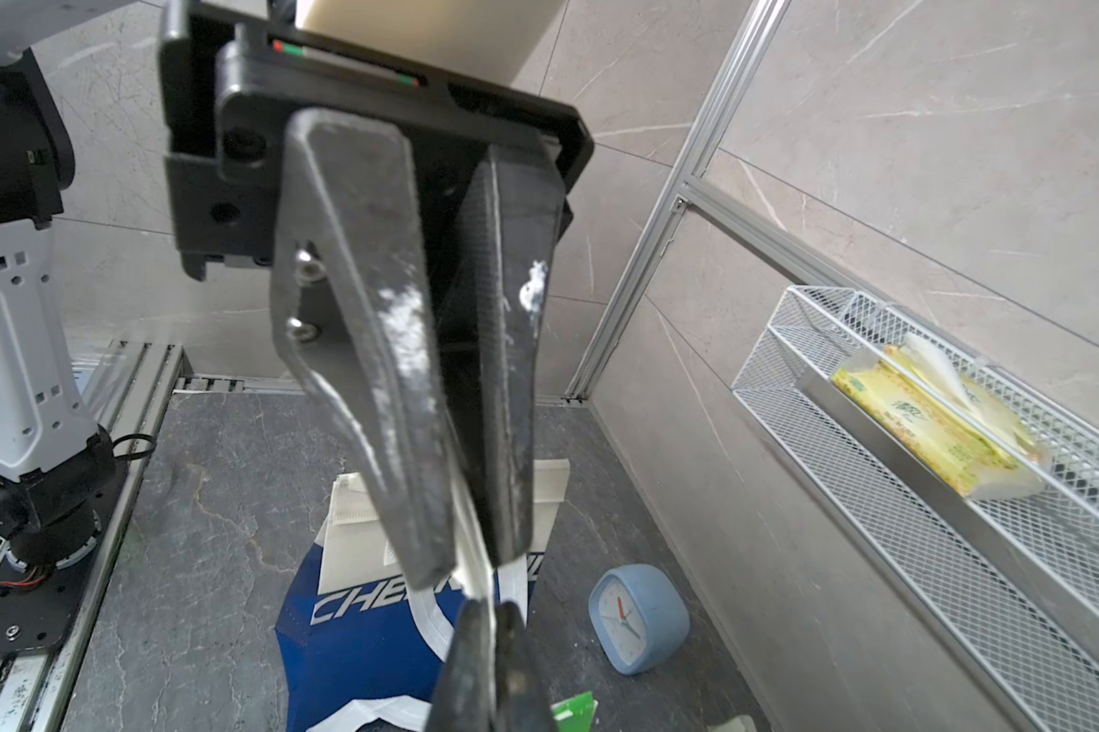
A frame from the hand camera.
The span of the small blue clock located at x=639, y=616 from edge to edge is 10.7cm.
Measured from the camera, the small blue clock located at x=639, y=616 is 52.3cm away.
